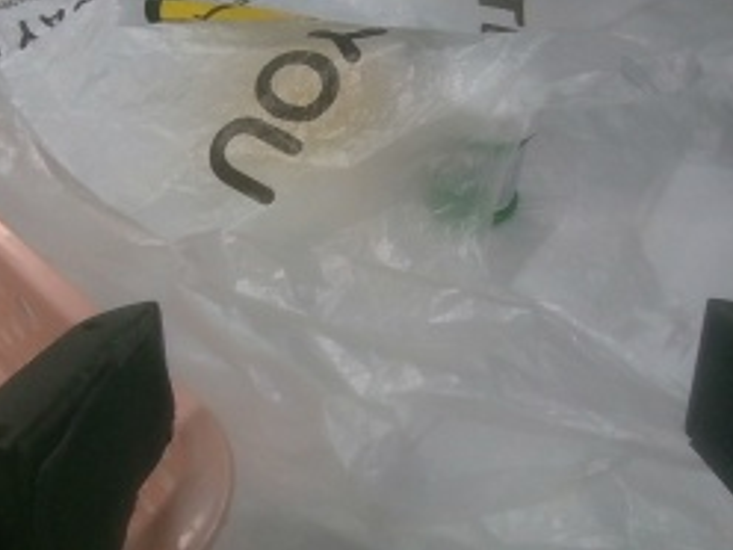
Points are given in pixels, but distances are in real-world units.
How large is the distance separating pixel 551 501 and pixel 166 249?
0.517 ft

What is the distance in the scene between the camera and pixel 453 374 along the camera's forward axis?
0.709 ft

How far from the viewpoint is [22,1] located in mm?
294

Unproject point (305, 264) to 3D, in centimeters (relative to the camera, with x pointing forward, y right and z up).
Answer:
(24.4, -2.3, 0.4)

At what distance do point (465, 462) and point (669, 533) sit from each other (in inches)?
2.39

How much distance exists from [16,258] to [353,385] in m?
0.11

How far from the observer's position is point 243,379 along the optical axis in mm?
208

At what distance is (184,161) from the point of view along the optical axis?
25.8 centimetres

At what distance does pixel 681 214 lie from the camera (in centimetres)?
27.8

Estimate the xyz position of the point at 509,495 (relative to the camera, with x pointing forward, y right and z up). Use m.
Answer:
(0.188, 0.042, -0.065)

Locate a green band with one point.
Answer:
[474, 184]

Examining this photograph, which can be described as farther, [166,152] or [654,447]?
[166,152]

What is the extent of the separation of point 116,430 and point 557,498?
15.0 cm

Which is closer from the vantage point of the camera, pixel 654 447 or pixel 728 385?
pixel 728 385

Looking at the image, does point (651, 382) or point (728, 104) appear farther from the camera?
point (728, 104)

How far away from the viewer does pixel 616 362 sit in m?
0.22

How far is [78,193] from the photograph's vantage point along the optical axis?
246 millimetres

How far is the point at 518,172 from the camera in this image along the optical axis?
28.7 cm
